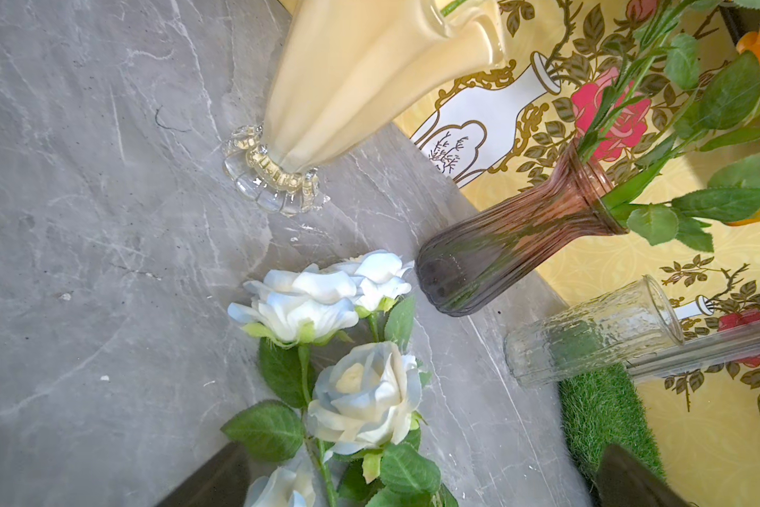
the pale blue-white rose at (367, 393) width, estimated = 0.08 m
